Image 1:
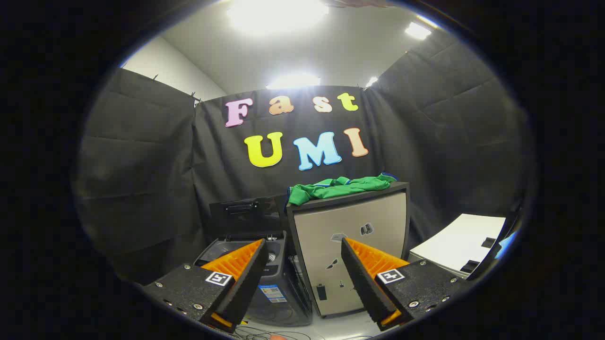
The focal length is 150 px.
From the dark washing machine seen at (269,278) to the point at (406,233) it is 47.7 centimeters.
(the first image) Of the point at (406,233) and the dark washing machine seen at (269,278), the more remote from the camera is the point at (406,233).
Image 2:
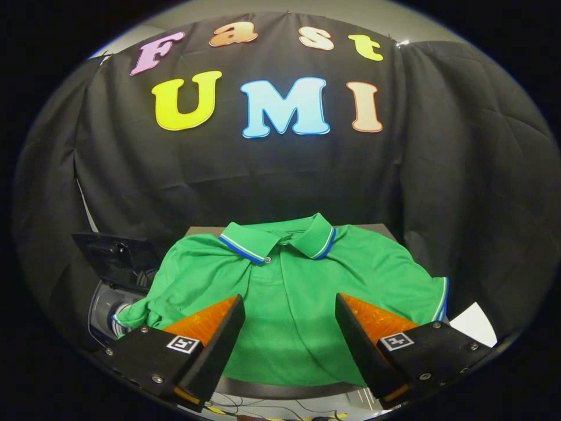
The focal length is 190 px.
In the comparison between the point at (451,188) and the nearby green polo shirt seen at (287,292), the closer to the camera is the nearby green polo shirt seen at (287,292).
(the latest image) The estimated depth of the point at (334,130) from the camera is 74.0 centimeters.
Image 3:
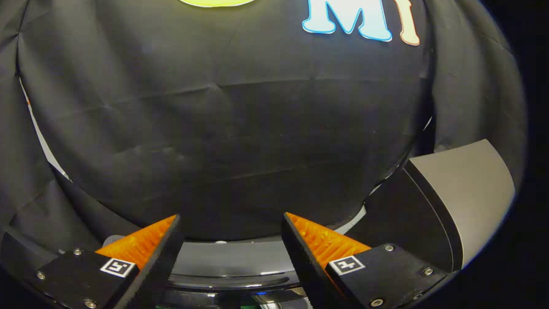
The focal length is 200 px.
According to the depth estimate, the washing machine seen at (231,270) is 26.0 centimeters from the camera.
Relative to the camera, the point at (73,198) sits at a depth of 40.3 centimeters.
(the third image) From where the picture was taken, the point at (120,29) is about 31.2 centimeters away.
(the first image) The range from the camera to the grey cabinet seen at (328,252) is 42.5 centimeters.
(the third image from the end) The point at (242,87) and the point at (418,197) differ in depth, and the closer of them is the point at (418,197).
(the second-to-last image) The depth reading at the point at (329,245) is 26.9 centimeters.
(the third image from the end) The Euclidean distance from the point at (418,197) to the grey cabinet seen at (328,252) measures 94.3 centimeters.
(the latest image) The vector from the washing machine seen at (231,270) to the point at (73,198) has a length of 61.1 centimeters.
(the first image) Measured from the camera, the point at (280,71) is 203.1 centimeters away.
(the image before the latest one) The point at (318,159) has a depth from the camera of 79.7 centimeters.
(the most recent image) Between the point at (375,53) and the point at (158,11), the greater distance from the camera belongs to the point at (375,53).
